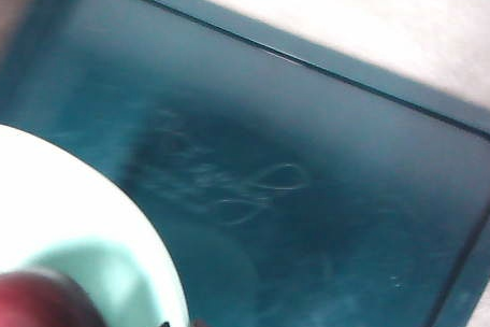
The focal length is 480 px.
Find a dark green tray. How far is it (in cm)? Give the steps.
Pixel: (328, 198)
Endpoints: (1, 64), (473, 307)
Size in pixels = sqrt((473 - 1)^2 + (307 - 64)^2) = 531 px
Actual size ≈ 26.6 cm
Distance from the camera = focal length * actual size / size in pixels = 480 * 26.6 / 531 = 24.0 cm
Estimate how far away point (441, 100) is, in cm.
22.2
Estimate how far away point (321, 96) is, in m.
0.235
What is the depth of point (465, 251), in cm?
21.6
